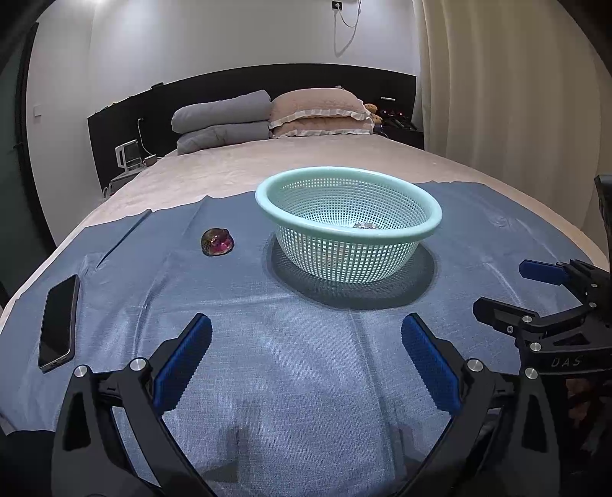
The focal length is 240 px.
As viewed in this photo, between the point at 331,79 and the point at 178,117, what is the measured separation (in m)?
1.17

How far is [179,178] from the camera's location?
0.67 meters

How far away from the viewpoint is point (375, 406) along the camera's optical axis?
5.20 inches

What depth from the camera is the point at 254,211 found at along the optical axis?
15.27 inches

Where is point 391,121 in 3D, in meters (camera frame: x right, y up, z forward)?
(0.659, 0.979, 1.536)

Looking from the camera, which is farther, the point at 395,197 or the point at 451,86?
the point at 451,86

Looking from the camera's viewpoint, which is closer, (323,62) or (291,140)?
(291,140)

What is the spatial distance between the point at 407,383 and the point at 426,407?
0.085ft

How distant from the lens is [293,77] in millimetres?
1435

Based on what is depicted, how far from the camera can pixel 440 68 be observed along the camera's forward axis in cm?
106.3

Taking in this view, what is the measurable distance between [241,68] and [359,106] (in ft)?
3.05

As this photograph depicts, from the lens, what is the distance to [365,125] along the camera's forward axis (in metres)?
1.35

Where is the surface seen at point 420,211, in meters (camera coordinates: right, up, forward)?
(0.137, 0.045, 0.255)

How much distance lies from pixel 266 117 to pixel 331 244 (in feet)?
4.53

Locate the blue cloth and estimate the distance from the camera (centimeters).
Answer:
[306, 382], 15.2 centimeters

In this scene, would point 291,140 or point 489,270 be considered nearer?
point 489,270

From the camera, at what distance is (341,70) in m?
1.46

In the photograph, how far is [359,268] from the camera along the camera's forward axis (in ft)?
0.68

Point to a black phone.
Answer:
(58,323)

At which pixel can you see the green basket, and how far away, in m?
(420, 229), 0.178 m
